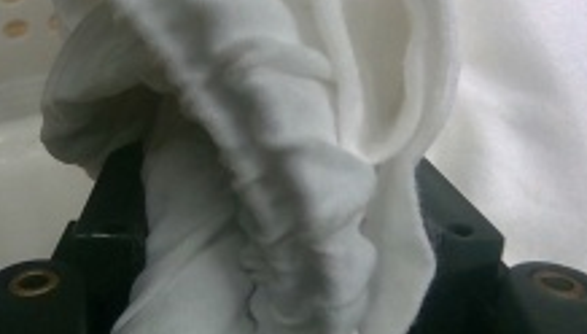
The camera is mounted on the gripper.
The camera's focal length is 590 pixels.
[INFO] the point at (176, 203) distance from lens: 8.3 cm
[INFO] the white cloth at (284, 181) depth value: 7.2 cm
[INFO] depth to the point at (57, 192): 18.2 cm
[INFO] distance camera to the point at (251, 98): 7.1 cm
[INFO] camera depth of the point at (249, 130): 7.3 cm
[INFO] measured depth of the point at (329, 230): 7.1 cm
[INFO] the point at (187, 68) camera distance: 7.3 cm
